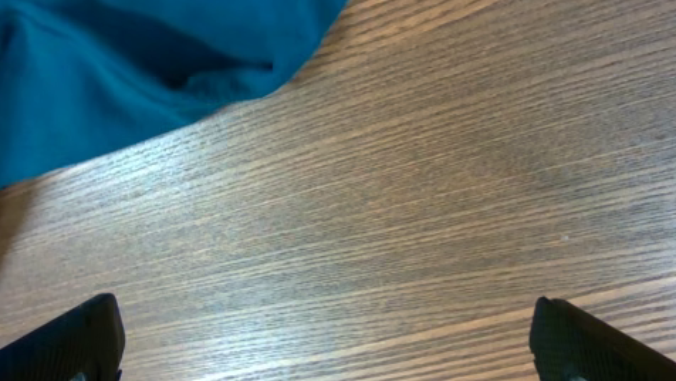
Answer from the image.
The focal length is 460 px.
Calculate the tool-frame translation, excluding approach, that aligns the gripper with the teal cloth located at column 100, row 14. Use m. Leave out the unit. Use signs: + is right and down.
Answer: -0.103, -0.042
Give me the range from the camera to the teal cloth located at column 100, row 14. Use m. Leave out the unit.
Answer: 0.197
